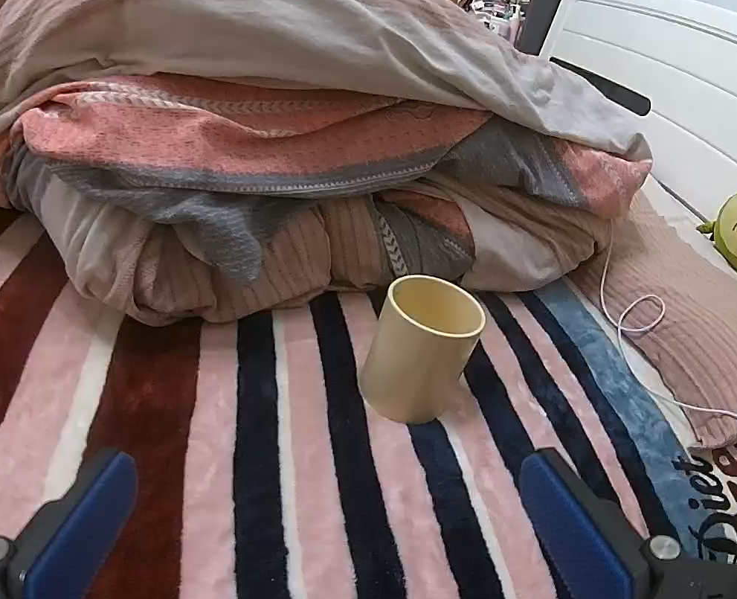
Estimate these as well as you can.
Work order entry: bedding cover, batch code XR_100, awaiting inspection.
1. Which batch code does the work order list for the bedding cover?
The work order lists batch code XR_100.
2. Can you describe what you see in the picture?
A pale yellow, open-topped cylindrical container stands on a striped plush blanket, with a heap of folded bedding behind it, a white cable to the right and two blue-padded gripper fingers in front.
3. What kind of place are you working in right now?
I'm working on a bed with bedding on it.
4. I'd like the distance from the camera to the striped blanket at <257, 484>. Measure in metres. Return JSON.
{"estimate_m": 0.280}
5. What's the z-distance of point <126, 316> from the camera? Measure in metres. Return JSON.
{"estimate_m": 0.375}
